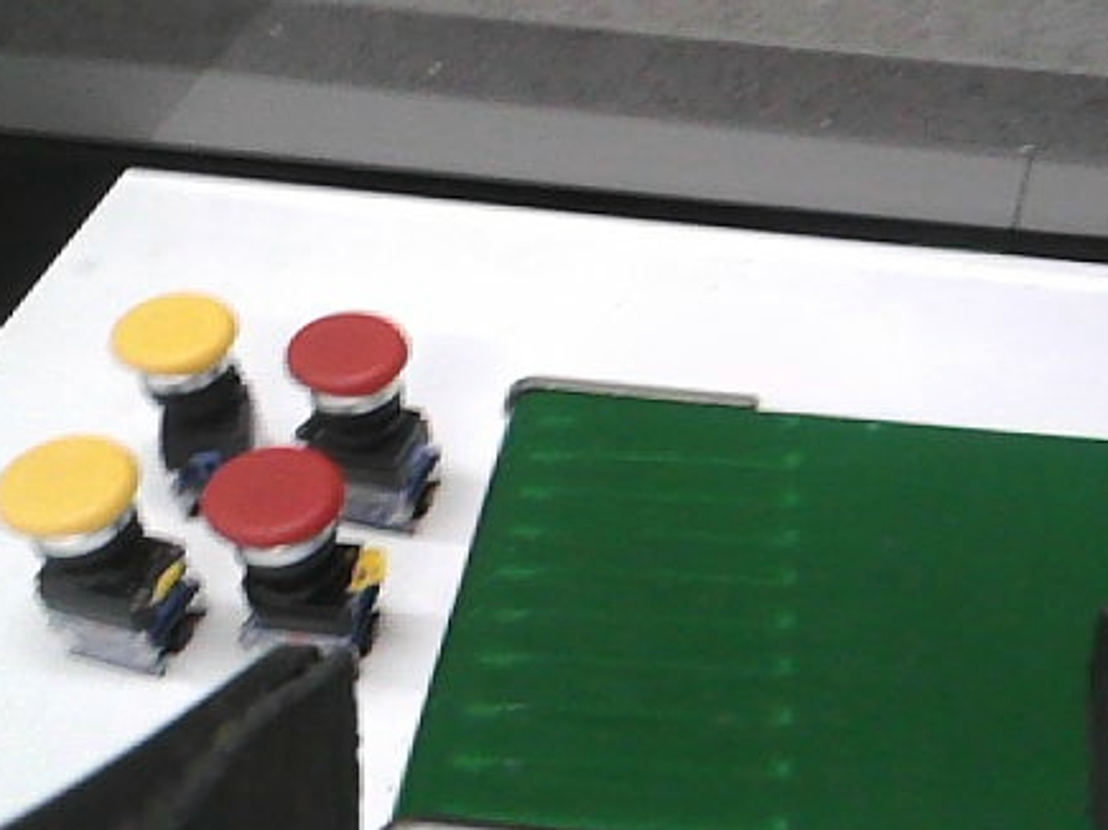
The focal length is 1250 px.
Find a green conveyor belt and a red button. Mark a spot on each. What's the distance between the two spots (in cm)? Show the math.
Green conveyor belt: at (745, 627), depth ~ 33.4 cm
Red button: at (273, 497), depth ~ 34.9 cm
Gap in the image plane ~ 13.5 cm
Depth gap = 34.9 - 33.4 = 1.5 cm
Distance = sqrt(gap in the image plane**2 + depth gap**2) = sqrt(13.5**2 + 1.5**2) = 13.6 cm
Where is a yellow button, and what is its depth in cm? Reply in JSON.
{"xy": [64, 487], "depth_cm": 34.8}
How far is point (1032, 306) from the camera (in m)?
0.54
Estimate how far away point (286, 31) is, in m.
0.53
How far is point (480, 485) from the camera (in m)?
0.46
